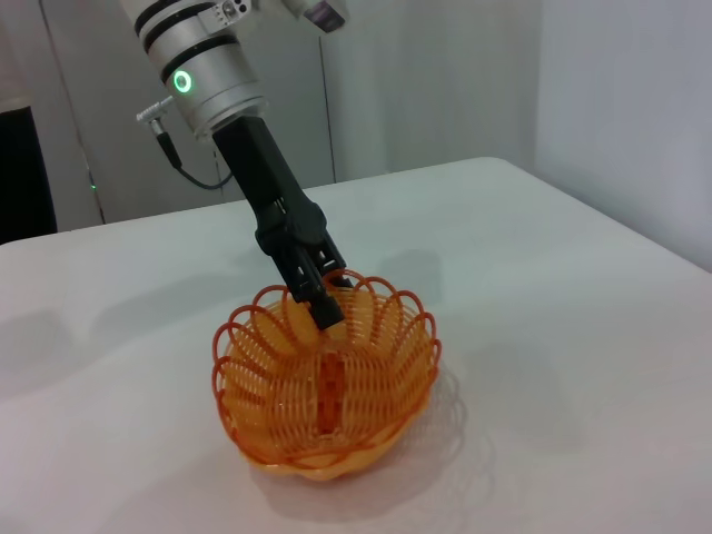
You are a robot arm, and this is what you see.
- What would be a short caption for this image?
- Robot gripper at an orange woven basket
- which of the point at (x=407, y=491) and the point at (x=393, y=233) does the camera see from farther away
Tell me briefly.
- Looks like the point at (x=393, y=233).
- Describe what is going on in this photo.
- A robot arm with a black gripper reaches down to the rim of an orange woven basket with a looped edge. The basket sits on a white table and has a reddish-orange object inside it. Pale walls or panels stand behind the table.
